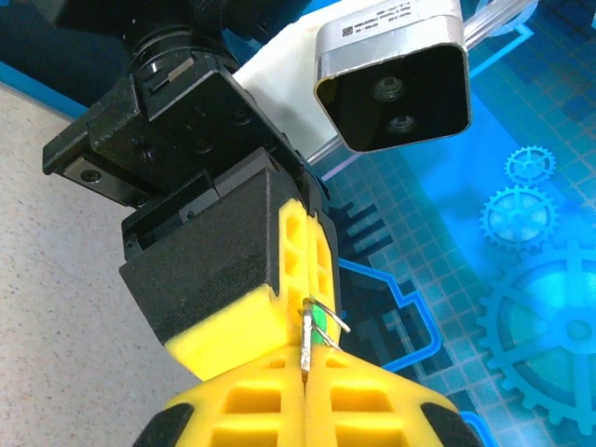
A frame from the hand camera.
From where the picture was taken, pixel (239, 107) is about 105mm away.
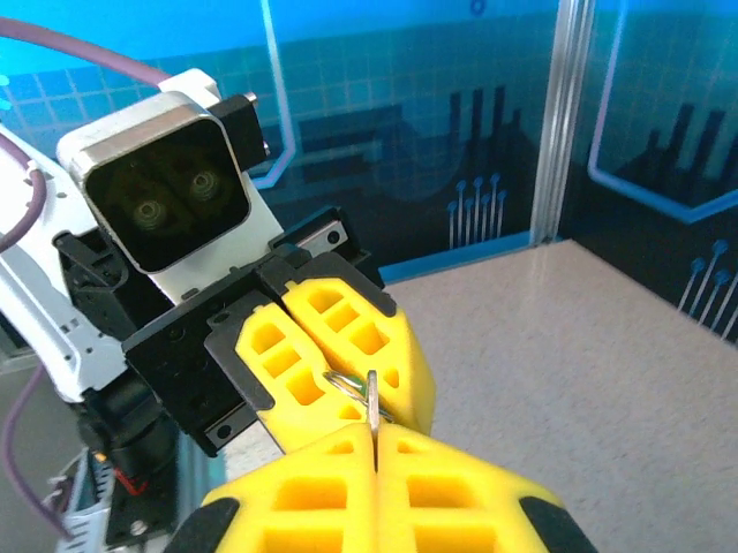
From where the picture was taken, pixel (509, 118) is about 823mm away.
